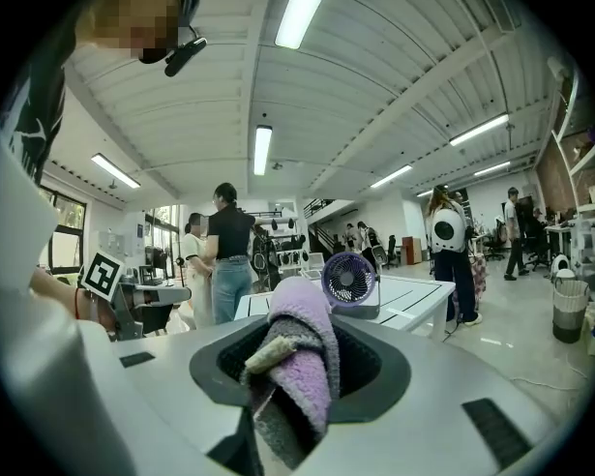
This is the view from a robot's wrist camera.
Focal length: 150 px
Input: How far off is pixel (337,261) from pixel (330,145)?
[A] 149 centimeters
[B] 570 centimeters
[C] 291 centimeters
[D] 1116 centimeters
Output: C
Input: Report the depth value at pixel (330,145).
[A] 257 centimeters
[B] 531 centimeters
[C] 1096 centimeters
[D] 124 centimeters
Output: A
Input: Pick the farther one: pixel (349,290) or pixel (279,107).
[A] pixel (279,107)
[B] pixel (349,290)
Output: A
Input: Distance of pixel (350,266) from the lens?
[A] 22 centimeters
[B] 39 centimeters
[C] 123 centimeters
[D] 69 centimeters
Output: B
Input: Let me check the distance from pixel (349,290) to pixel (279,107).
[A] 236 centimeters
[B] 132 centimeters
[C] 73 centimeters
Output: A
